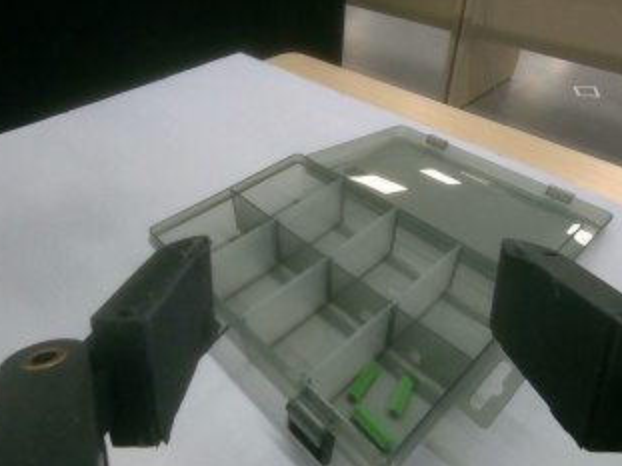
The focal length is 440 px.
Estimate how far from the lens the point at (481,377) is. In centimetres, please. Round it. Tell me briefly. The distance from the camera to the point at (481,377) is 20 cm.
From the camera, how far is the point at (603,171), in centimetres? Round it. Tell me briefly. From the viewpoint of this photo, the point at (603,171) is 41 cm away.
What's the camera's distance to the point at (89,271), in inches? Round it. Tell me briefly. The z-distance from the camera to the point at (89,271) is 12 in.
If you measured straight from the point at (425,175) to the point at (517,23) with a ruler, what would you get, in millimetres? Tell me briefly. Measured point to point, the point at (425,175) and the point at (517,23) are 1299 mm apart.
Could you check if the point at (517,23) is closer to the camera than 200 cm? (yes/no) yes
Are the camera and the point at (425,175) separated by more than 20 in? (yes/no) no
